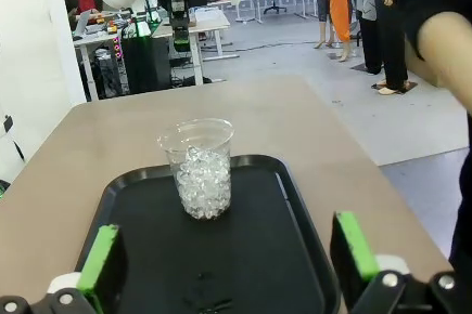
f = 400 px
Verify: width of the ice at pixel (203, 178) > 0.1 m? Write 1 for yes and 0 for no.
0
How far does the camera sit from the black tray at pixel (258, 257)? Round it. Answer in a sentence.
The black tray at pixel (258, 257) sits 37 cm from the camera.
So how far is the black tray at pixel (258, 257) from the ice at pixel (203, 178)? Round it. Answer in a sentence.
The segment joining the black tray at pixel (258, 257) and the ice at pixel (203, 178) has a length of 11 cm.
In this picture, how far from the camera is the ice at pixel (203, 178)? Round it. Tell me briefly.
The depth of the ice at pixel (203, 178) is 43 cm.
